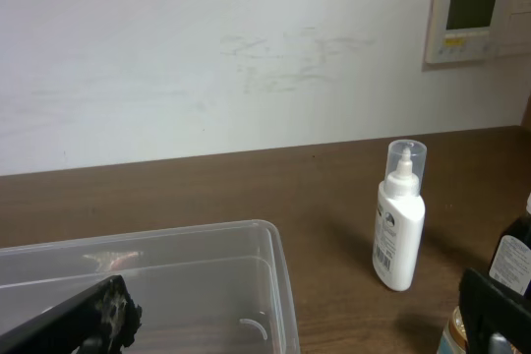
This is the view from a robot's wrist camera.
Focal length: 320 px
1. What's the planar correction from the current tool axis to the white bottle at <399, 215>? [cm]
The in-plane displacement from the gripper axis to the white bottle at <399, 215> amounts to 9.9cm right and 7.1cm down.
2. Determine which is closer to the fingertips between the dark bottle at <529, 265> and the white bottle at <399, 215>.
Out of the dark bottle at <529, 265> and the white bottle at <399, 215>, the TCP is closer to the white bottle.
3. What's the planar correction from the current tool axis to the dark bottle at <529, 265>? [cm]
Aligning the claw with the dark bottle at <529, 265> in the gripper's frame takes 20.2cm right and 10.2cm down.
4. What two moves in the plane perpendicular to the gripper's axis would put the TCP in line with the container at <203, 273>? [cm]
In the gripper frame, pointing the fingers straight at the container at <203, 273> calls for a shift of 6.8cm left and 12.0cm down.
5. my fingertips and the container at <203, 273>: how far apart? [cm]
The Euclidean distance from the gripper fingertips to the container at <203, 273> is 19.8cm.
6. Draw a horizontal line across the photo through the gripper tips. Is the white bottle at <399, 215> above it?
Yes.
